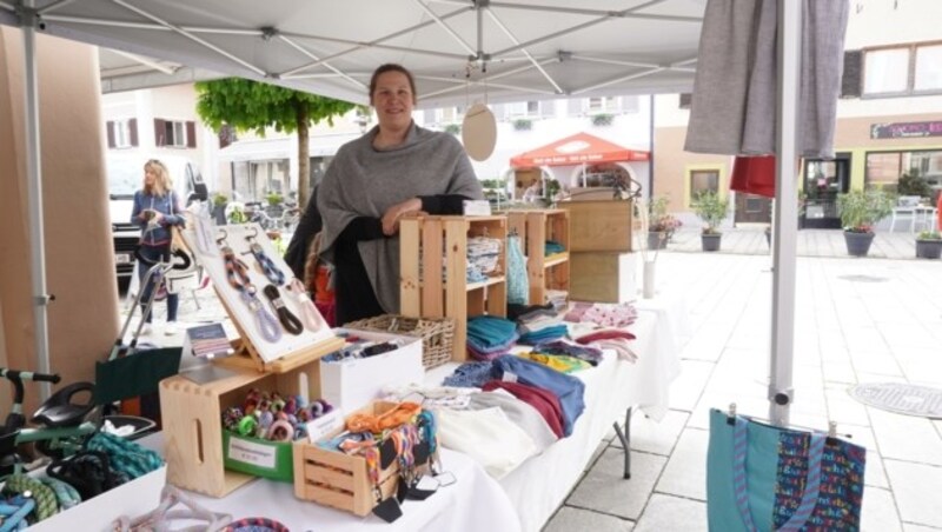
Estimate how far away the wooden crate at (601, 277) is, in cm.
300.8
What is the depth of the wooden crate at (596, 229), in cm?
296.1
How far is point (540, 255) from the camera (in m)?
2.537
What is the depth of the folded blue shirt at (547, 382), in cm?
168.7
